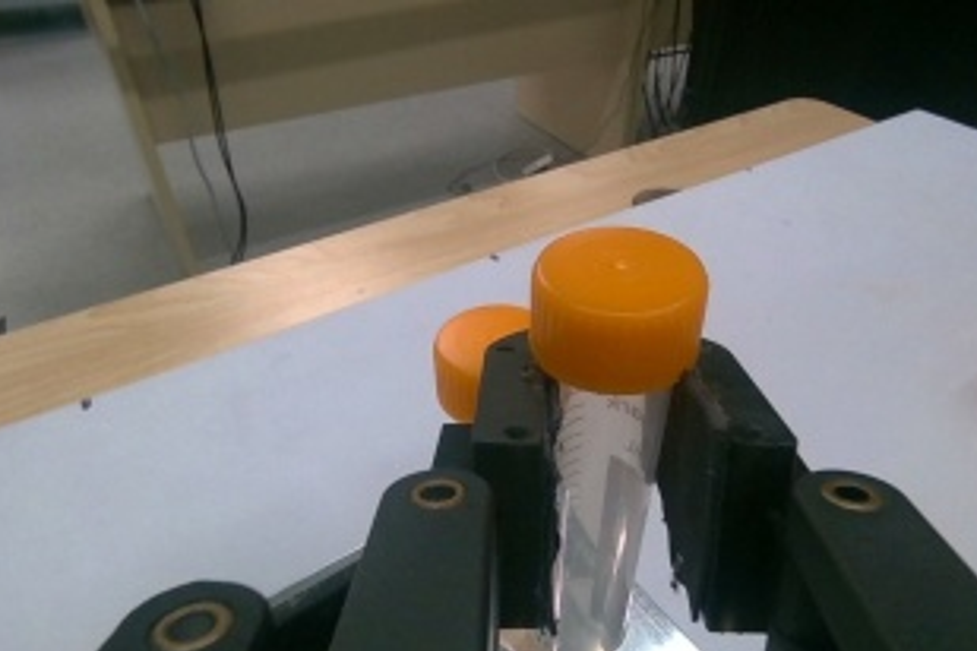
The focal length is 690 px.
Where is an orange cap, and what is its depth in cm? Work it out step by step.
Position in the image: (618, 276)
Opposite edges: (532, 311), (703, 311)
Size in pixels = 703 − 532 = 171 px
True size ≈ 2.2 cm
Distance from the camera = focal length × true size ÷ size in pixels = 690 × 2.2 ÷ 171 = 8.9 cm
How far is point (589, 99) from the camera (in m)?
1.91
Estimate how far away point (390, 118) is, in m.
2.23
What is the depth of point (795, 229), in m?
0.40
